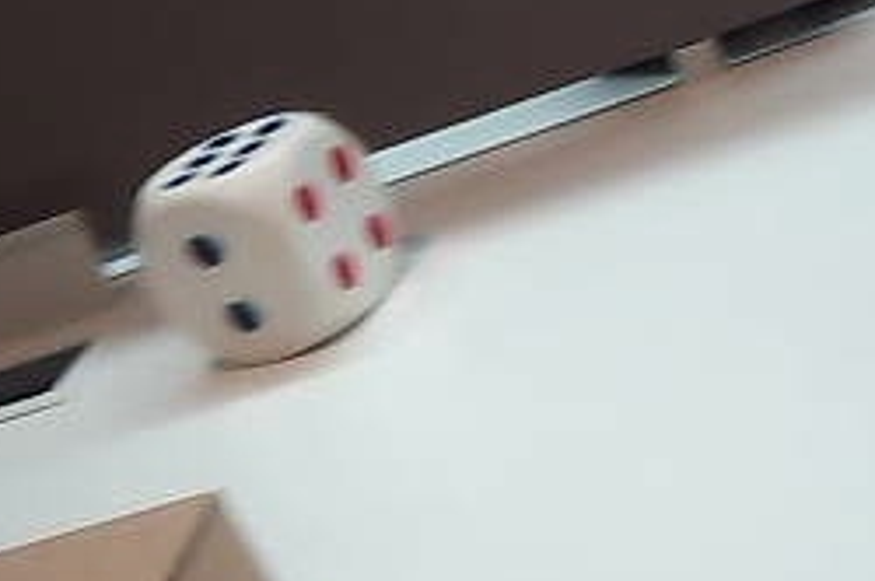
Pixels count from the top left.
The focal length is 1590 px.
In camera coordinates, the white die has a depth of 631 mm.
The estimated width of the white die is 112 mm.
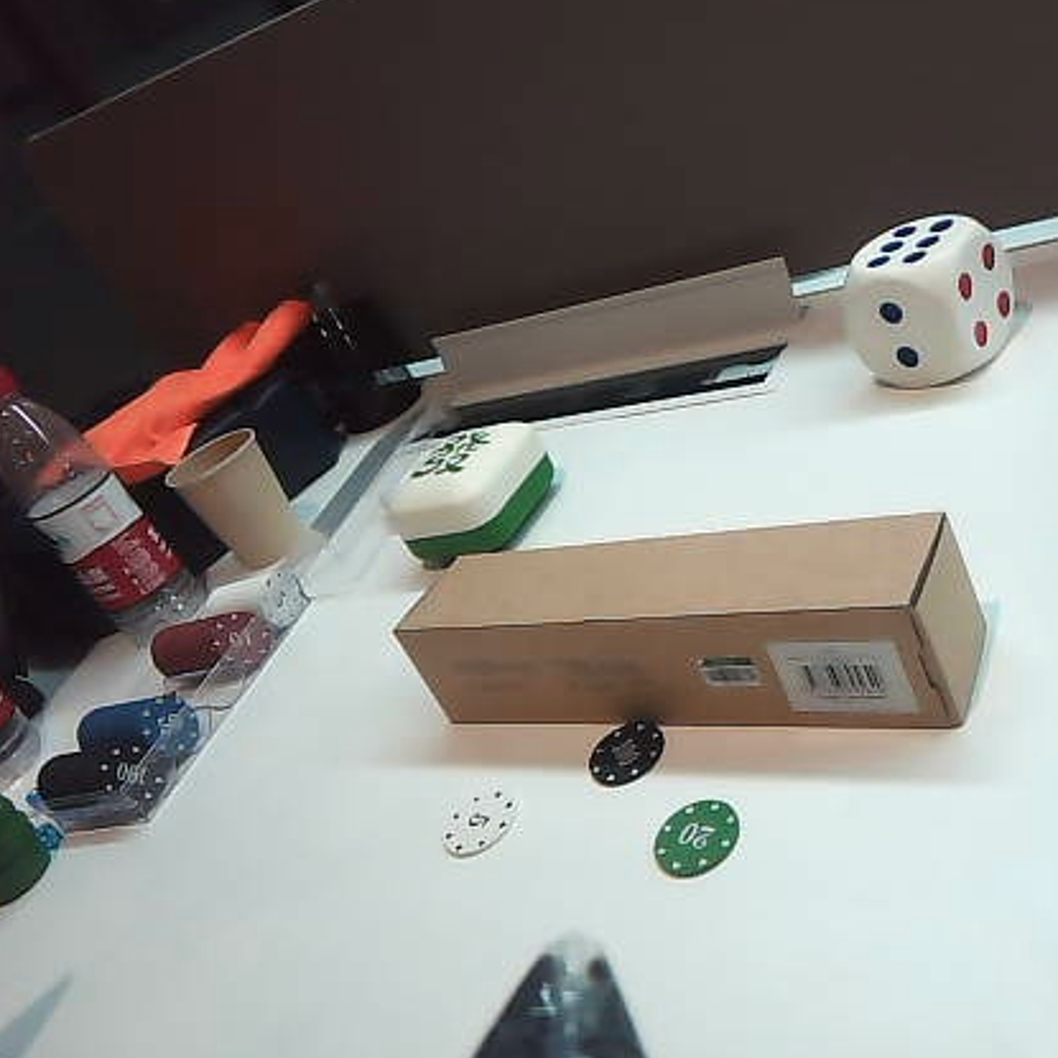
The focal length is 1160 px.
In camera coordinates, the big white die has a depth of 692 mm.
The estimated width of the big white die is 110 mm.
